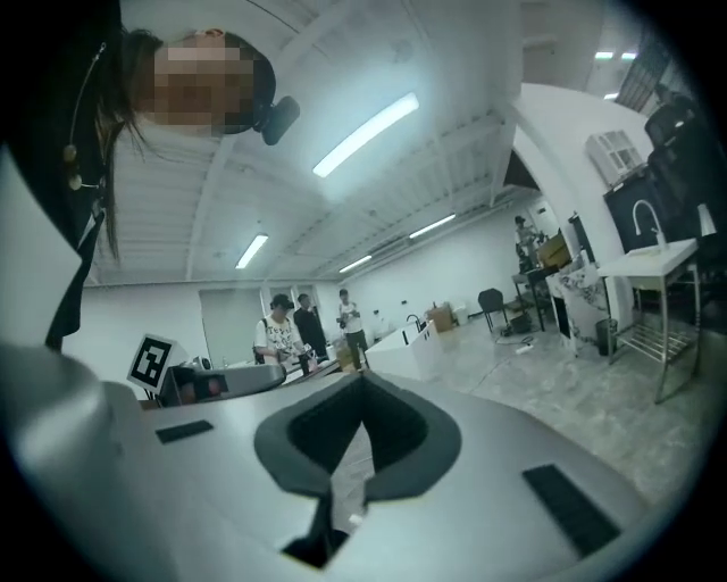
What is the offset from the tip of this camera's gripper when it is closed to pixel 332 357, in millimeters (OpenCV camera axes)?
(-274, 604, 1463)

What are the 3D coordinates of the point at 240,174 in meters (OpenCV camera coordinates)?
(-1.343, -1.274, 1.449)

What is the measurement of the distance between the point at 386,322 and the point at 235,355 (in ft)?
14.23

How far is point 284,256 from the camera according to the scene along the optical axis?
355.3cm

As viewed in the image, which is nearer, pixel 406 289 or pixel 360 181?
pixel 360 181

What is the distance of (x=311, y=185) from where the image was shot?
2059mm

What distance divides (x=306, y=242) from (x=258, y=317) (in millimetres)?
2297

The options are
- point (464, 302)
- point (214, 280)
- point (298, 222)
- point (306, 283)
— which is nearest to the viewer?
point (298, 222)

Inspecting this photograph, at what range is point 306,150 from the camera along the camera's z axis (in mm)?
1508

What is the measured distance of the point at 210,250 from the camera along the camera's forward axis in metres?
2.42

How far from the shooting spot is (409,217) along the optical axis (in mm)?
3719

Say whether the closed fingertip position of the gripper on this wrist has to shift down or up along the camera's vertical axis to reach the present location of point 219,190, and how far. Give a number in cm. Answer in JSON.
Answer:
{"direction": "up", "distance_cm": 121.4}

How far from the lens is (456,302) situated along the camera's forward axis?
4.44 m

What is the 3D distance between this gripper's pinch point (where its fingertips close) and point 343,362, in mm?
4338

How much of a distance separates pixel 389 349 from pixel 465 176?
3403 mm

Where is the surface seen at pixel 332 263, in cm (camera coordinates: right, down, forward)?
(-86.1, -77.1, 496.3)

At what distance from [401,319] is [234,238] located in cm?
483.8

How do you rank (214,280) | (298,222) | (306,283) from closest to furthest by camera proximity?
1. (298,222)
2. (214,280)
3. (306,283)

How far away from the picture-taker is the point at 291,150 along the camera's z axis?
144.7 cm

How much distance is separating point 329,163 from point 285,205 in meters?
1.13

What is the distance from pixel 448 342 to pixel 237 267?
433.1cm

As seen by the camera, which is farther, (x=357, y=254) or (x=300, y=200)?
(x=357, y=254)

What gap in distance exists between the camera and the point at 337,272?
5281 mm

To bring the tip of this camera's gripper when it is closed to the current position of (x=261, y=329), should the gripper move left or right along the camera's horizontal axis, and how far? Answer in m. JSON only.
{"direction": "left", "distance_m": 1.050}

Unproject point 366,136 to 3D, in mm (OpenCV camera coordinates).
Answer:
(44, -1371, 1240)

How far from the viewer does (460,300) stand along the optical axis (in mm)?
4375

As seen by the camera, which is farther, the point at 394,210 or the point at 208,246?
the point at 394,210
